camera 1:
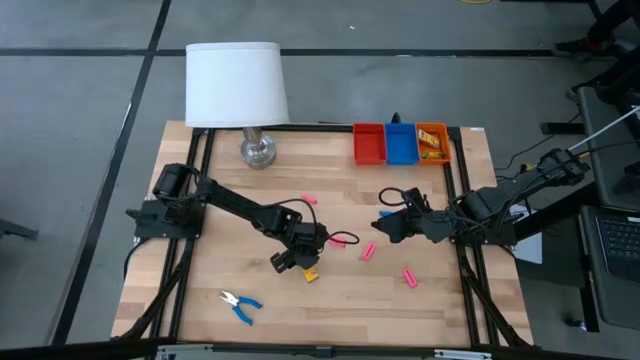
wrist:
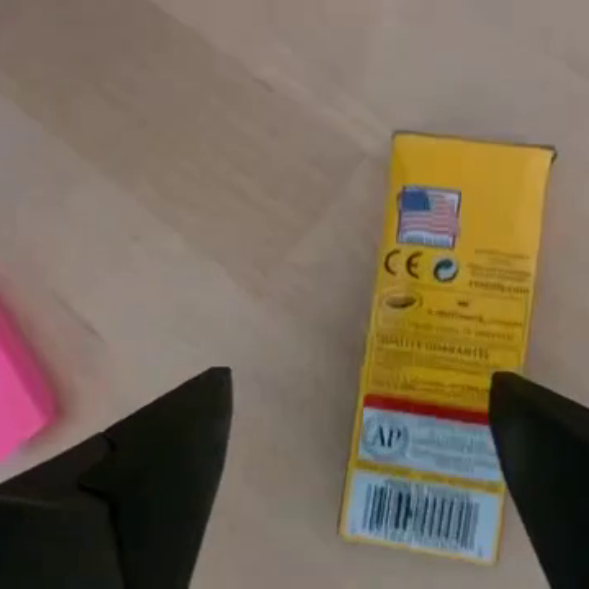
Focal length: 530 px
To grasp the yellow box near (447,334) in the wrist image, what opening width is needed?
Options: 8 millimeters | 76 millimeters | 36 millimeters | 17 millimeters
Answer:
36 millimeters
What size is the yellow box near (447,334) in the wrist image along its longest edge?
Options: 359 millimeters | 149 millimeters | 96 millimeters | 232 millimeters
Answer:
96 millimeters
